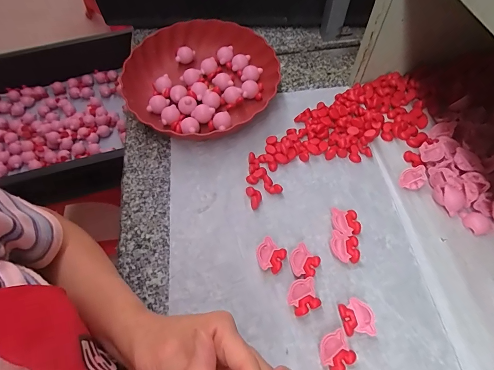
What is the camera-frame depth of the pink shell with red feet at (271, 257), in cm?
38.2
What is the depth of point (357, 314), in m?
0.337
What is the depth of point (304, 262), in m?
0.370
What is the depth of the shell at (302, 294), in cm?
35.7
